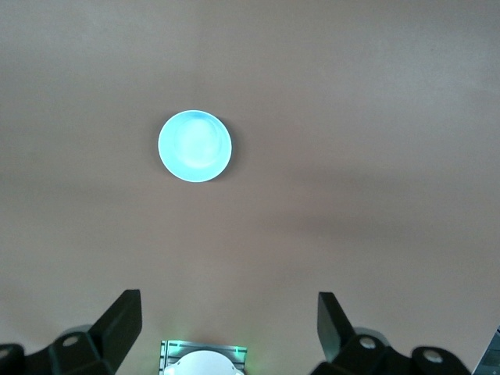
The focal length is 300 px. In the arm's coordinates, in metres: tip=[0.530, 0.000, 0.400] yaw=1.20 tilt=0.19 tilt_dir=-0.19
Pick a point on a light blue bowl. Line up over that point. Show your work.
Light blue bowl: pixel (195, 148)
Going straight down, the gripper lands at: (236, 156)
Error right in the image ≈ -0.071 m
Error up in the image ≈ 0.017 m
Image right, in the arm's axes = (cos(yaw), sin(yaw)) = (cos(1.20), sin(1.20)) = (0.362, 0.932)
Image up, in the arm's axes = (-sin(yaw), cos(yaw)) = (-0.932, 0.362)
Move = error right × image right + error up × image up = -0.071 × (0.362, 0.932) + 0.017 × (-0.932, 0.362) = (-0.042, -0.060) m
Target = tip + move = (0.530, 0.000) + (-0.042, -0.060) = (0.488, -0.060) m
Length of the move = √((-0.042)² + (-0.060)²) = 0.073 m
Lined up to begin with (within 0.02 m)? 0.073 ≥ 0.02, so no
